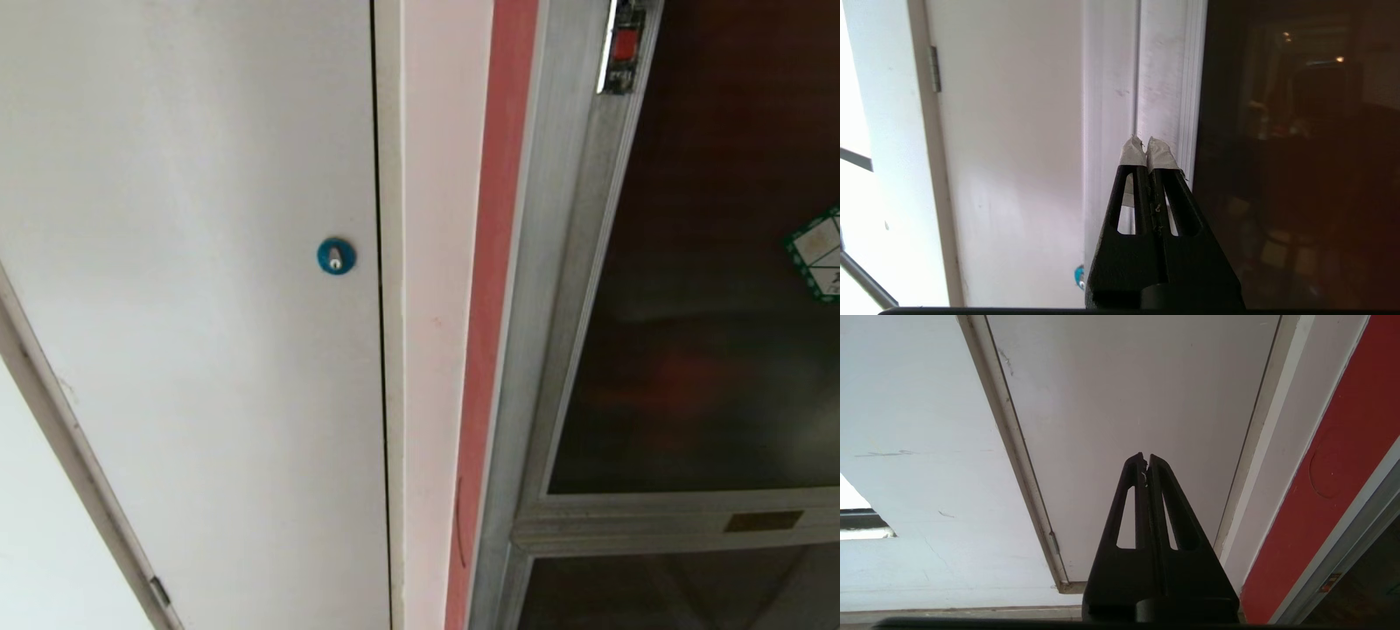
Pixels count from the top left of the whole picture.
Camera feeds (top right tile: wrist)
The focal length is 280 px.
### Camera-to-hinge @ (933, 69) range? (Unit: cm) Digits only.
66.7

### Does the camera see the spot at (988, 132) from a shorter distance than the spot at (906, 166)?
yes

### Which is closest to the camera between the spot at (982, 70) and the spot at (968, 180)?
spot at (982, 70)

